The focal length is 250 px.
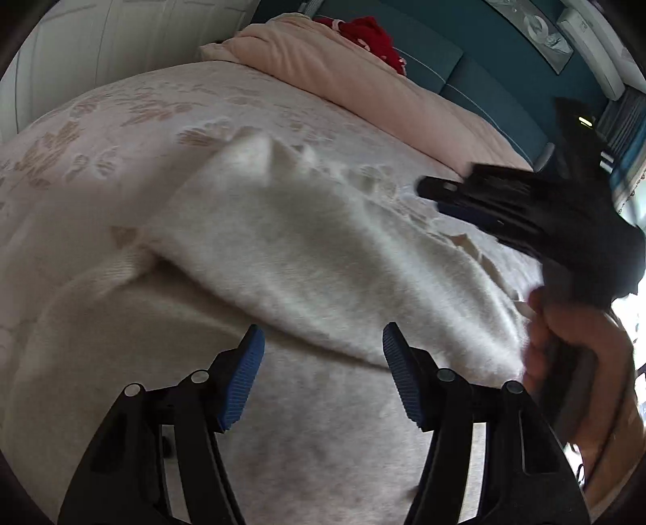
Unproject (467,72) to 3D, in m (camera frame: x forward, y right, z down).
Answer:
(1.017, 0.909, -1.205)

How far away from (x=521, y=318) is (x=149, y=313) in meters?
0.389

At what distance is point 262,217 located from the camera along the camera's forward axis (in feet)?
0.542

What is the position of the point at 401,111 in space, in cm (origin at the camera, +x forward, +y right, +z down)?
(57.7, 21.6, -42.5)

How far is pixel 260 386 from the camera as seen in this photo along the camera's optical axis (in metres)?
0.113

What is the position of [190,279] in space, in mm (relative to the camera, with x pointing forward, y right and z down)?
(126, -75, 9)

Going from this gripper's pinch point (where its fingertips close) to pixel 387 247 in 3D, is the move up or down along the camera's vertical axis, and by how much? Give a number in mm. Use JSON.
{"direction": "up", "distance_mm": 47}

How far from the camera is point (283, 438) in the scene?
0.099 meters

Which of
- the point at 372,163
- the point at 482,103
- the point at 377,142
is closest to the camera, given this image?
the point at 372,163

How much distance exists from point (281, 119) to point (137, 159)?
242mm

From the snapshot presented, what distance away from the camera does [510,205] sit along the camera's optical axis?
0.393 ft

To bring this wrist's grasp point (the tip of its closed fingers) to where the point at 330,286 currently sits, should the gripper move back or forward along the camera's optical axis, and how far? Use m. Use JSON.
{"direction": "forward", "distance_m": 0.027}

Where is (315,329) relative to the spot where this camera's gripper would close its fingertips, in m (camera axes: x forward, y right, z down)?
(0.005, -0.005, 0.002)

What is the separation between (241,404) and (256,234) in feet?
0.345

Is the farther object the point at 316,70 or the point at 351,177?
the point at 316,70

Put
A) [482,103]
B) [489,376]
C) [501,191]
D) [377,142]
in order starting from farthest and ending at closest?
1. [482,103]
2. [377,142]
3. [489,376]
4. [501,191]

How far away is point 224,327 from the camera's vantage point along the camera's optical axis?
0.121m

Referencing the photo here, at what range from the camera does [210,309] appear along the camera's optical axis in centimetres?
12.3

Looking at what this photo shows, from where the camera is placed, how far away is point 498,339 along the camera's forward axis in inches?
7.54

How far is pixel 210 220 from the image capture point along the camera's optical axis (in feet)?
0.444

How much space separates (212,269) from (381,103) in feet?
2.175

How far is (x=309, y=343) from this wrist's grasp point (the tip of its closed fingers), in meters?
0.014

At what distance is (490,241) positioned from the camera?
44.7 centimetres

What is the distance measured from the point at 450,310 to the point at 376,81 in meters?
0.644

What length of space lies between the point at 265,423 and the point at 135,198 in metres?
0.182

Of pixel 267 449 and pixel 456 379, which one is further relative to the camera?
pixel 267 449

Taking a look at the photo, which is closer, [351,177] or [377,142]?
[351,177]
